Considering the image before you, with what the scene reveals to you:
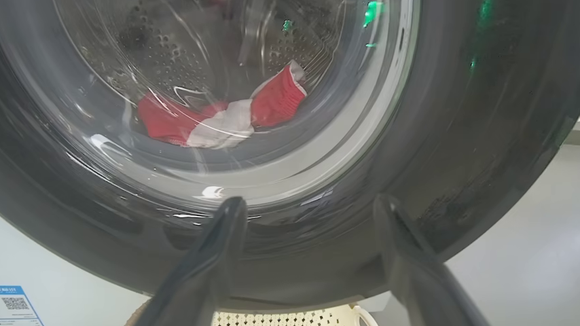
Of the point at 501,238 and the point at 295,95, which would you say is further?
the point at 501,238

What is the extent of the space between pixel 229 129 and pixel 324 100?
117 millimetres

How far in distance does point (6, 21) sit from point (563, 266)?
1.082 meters

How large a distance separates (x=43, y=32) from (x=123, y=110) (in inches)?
3.73

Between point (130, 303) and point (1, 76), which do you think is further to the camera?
point (130, 303)

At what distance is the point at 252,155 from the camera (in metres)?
0.368

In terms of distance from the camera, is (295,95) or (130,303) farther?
(130,303)

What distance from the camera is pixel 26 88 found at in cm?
28.7

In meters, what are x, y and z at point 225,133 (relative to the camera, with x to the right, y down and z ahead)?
(-0.072, -0.033, 0.388)

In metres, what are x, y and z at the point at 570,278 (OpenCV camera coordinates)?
(0.660, 0.272, 0.706)

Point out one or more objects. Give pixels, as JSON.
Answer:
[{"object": "door", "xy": [520, 85]}]

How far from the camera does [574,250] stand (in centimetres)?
79.3

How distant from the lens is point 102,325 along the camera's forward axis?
0.476 m

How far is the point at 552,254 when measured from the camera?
2.547ft

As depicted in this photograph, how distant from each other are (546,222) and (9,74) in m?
1.172

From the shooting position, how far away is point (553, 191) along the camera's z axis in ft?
3.381

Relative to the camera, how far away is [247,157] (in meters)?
0.367

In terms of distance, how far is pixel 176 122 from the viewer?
1.227ft
